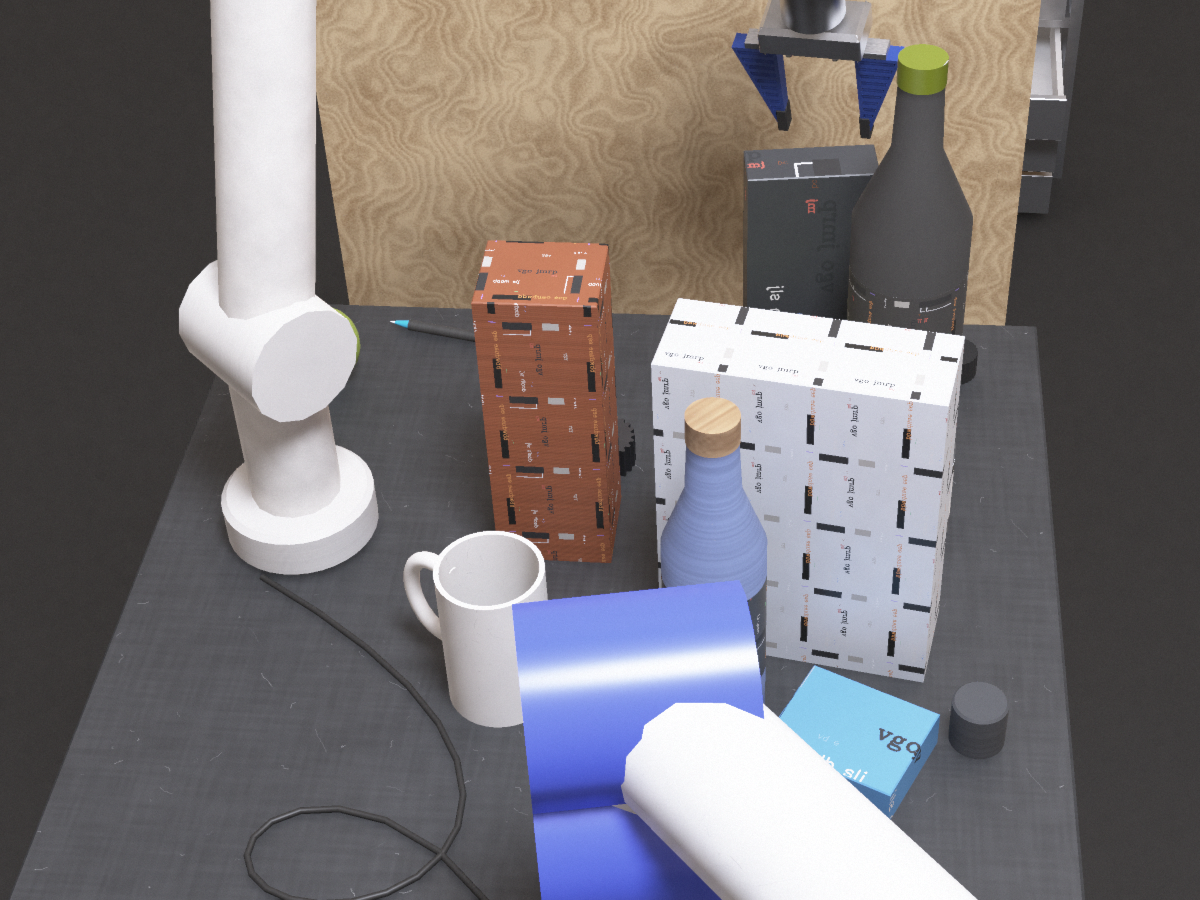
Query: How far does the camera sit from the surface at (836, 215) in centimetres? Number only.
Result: 136
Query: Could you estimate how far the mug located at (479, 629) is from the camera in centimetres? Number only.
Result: 117
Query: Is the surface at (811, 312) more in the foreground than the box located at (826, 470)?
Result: no
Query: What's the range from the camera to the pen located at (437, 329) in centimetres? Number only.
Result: 151
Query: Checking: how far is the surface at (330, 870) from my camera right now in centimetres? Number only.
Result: 115
